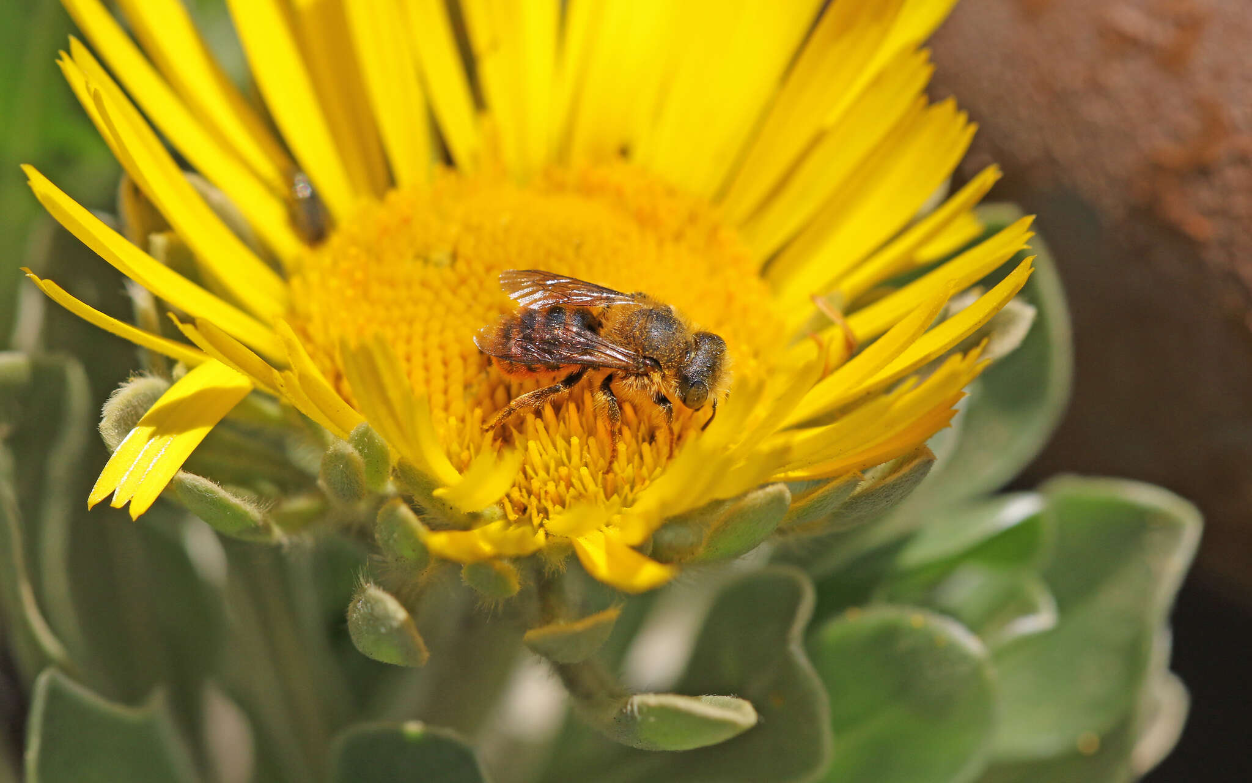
- the spot at (990, 79) observed depth (cm): 11.1
- Euclidean the hairy bee body at (603, 350)–the flower center disc at (457, 296) (cm): 0.9
- the spot at (598, 29) distance from the yellow petal at (184, 203) (cm): 2.8
- camera-to-hairy bee body at (603, 350) distance (cm): 9.0
- the yellow petal at (184, 203) z distance from camera (cm): 8.9
- d(the spot at (990, 79), the gray-green leaf at (1096, 613)) (cm): 3.3
- camera depth of the flower center disc at (457, 296) (cm): 9.4
